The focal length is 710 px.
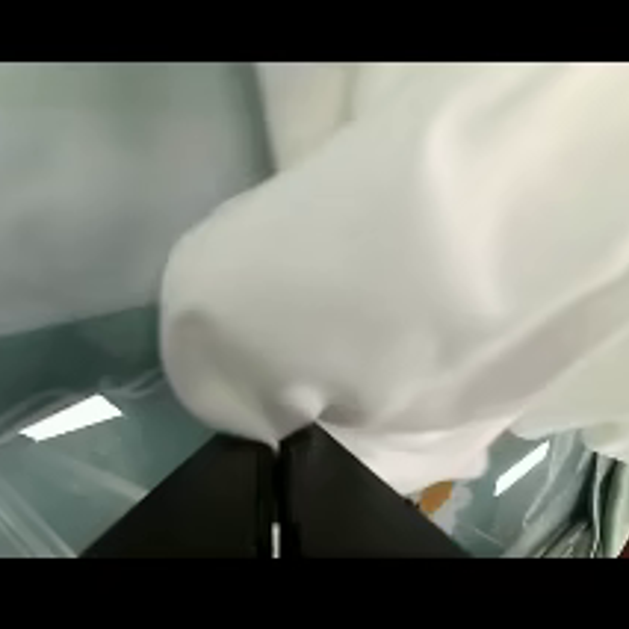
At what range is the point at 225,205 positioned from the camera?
0.16 meters

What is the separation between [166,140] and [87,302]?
37 mm

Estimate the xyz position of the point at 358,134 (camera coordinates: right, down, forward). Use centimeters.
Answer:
(1.1, -4.5, 17.7)

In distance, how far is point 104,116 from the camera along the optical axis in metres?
0.13

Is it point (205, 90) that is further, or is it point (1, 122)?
point (205, 90)

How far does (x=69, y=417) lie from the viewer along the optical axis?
0.15 metres

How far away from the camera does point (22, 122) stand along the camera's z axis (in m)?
0.12

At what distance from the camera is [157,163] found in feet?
0.47

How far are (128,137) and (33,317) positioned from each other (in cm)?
3.9

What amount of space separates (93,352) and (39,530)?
1.74 inches

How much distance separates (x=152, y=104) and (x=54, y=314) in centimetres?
4.5

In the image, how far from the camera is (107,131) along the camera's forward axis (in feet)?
0.43

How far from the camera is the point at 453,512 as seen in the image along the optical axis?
1.315 feet

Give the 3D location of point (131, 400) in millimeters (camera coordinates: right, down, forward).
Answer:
(-42, 20, 162)

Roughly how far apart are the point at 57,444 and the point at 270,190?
0.08m

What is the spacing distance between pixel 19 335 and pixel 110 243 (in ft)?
0.08

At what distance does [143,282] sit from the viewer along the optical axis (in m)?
0.15

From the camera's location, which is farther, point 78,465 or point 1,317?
point 78,465

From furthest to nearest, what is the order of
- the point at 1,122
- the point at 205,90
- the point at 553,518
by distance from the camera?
the point at 553,518 → the point at 205,90 → the point at 1,122

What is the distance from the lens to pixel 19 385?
0.14 metres

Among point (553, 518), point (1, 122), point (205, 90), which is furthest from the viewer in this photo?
point (553, 518)

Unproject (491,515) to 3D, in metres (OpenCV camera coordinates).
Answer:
(0.115, 0.130, 0.463)

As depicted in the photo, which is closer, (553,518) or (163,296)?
(163,296)
